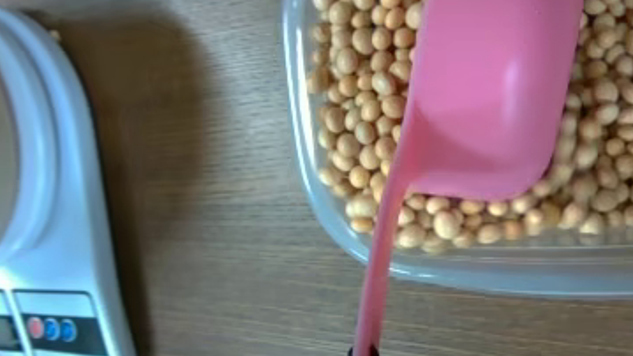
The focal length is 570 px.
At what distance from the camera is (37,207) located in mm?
300

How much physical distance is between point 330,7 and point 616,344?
0.159m

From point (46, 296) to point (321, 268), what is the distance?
16.8 cm

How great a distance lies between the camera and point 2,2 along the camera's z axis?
1.154 feet

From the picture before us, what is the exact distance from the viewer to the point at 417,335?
9.55 inches

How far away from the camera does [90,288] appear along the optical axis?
12.15 inches

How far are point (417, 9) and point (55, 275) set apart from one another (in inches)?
9.95

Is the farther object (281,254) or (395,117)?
(281,254)

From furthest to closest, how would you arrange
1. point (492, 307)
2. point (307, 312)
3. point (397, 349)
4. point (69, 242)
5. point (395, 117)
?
point (69, 242), point (307, 312), point (397, 349), point (492, 307), point (395, 117)

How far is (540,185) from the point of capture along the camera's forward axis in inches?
6.23

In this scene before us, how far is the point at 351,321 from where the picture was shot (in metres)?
0.258

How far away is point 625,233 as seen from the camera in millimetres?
149

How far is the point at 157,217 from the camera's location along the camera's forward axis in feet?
1.014

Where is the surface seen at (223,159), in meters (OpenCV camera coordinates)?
(-0.044, -0.009, 0.284)

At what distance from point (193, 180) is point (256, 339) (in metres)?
0.086

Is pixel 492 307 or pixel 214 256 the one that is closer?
pixel 492 307

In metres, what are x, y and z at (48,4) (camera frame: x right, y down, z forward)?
(-0.147, -0.096, 0.332)

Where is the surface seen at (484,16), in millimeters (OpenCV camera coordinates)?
(39, -38, 132)

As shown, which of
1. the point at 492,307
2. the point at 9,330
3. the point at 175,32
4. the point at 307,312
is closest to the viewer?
the point at 492,307

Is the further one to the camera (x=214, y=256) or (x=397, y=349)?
(x=214, y=256)

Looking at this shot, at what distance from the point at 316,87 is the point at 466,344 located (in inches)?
5.11

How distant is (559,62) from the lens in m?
0.133

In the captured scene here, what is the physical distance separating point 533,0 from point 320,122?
0.069 m
